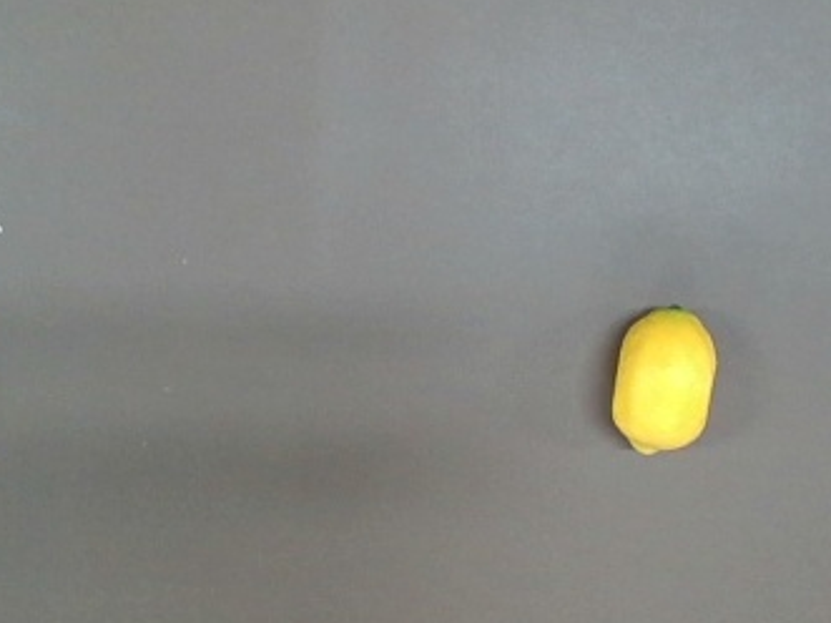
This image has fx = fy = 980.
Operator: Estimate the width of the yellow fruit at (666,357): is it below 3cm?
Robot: nope
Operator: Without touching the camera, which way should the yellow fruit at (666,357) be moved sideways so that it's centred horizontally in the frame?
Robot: left
